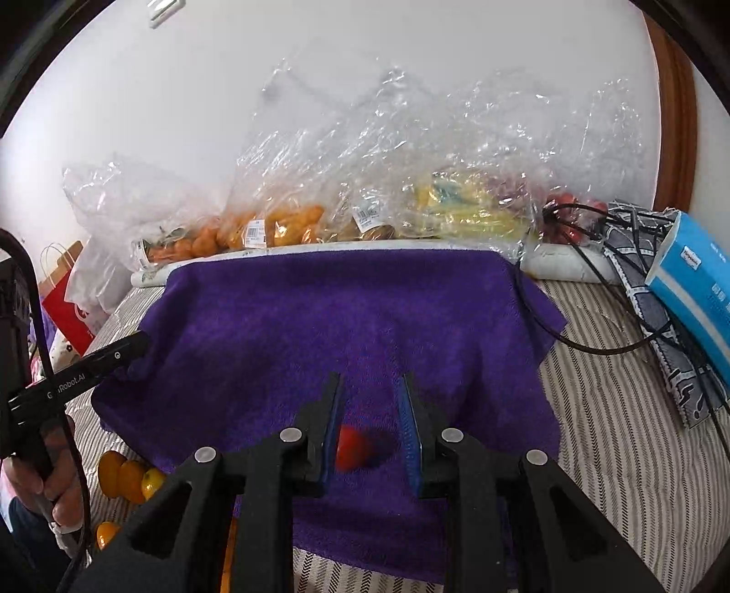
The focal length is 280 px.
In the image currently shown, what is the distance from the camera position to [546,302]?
17.9cm

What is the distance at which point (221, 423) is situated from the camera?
0.546 feet

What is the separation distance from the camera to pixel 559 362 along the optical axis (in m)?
0.16

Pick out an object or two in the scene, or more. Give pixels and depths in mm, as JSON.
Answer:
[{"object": "small red tomato", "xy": [352, 448], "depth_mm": 130}]

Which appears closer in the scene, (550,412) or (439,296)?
(550,412)

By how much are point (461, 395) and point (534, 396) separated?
47 millimetres

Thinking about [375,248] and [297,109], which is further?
[297,109]

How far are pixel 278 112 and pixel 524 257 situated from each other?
313 millimetres

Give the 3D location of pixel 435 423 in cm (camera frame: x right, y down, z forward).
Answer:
(2.1, 3.6, 8.4)

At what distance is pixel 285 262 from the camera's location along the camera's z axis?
25.5 centimetres

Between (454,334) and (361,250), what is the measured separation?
0.10 metres

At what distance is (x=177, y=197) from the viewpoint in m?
0.34

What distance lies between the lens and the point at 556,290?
0.688 ft

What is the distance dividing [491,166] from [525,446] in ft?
0.77

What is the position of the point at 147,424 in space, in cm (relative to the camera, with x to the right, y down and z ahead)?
(-19.1, 9.7, 16.9)

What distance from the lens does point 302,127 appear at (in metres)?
0.28

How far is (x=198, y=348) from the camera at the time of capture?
229 millimetres
